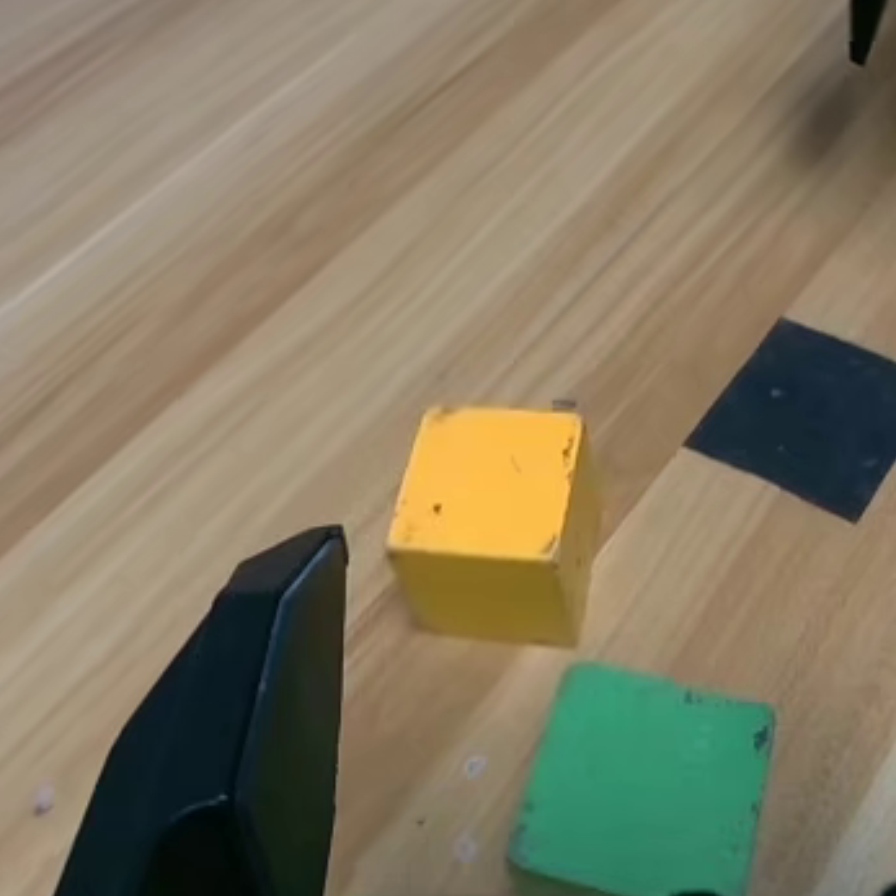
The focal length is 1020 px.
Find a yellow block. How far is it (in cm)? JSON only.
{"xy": [494, 522], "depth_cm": 21.2}
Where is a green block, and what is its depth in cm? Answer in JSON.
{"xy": [644, 781], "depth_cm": 17.5}
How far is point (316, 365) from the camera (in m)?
0.294
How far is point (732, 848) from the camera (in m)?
0.167
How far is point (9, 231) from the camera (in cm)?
34.5
